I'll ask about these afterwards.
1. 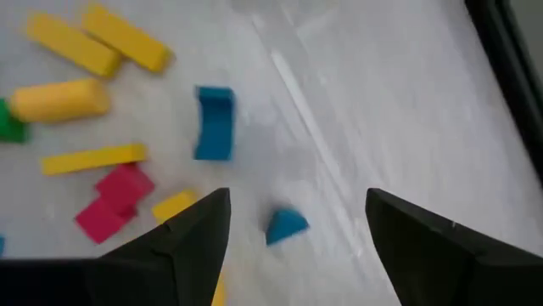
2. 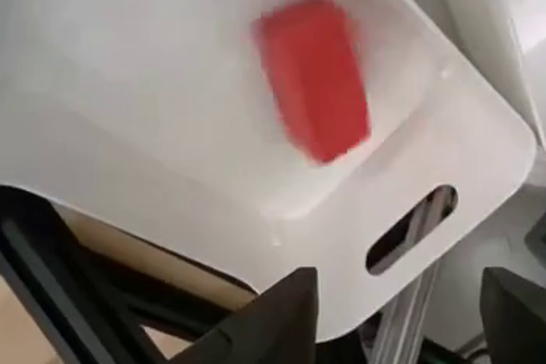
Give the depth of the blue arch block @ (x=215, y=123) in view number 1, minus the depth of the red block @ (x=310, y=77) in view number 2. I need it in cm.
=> 4.4 centimeters
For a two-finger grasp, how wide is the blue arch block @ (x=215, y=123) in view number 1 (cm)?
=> About 2.9 centimeters
